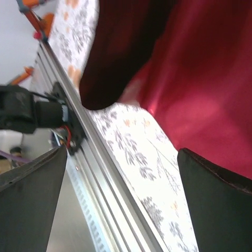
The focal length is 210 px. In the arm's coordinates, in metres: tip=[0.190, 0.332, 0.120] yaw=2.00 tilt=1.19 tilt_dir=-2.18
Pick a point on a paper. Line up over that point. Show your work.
Paper: pixel (228, 78)
Going straight down, the gripper lands at: (201, 147)
Offset right in the picture ≈ 0.030 m
Offset up in the picture ≈ 0.065 m
Picture right, in the arm's axes = (cos(yaw), sin(yaw)) = (cos(2.00), sin(2.00)) = (-0.416, 0.909)
Picture up, in the arm's axes = (-sin(yaw), cos(yaw)) = (-0.909, -0.416)
Move = offset right × picture right + offset up × picture up = 0.030 × (-0.416, 0.909) + 0.065 × (-0.909, -0.416) = (-0.072, 0.000) m
Target = tip + move = (0.190, 0.332) + (-0.072, 0.000) = (0.118, 0.332) m
Distance to move = √((-0.072)² + 0.000²) = 0.072 m
Lined up before the move (within 0.02 m)? 0.072 ≥ 0.02, so no
